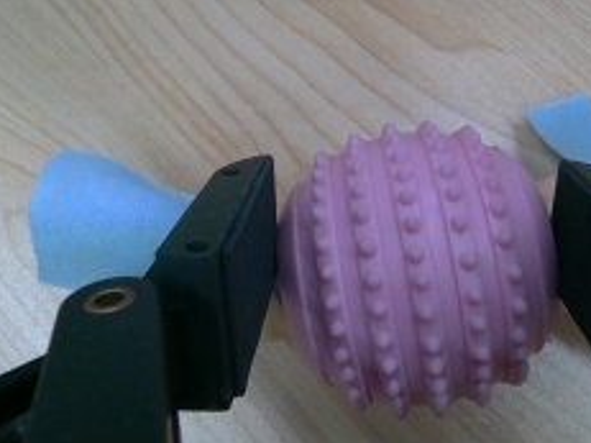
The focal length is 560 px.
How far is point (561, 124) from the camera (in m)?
0.152
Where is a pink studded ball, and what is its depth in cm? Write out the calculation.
Position in the image: (415, 265)
Edges: (281, 275), (555, 261)
Span in the image = √((555 − 281)² + (275 − 261)²) = 274 px
Real span ≈ 4.5 cm
Distance from the camera = focal length × real span ÷ span in the image = 560 × 4.5 ÷ 274 = 9.2 cm
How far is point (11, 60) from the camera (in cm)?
15.9
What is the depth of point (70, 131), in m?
0.152
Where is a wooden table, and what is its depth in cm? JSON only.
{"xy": [19, 29], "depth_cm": 16.2}
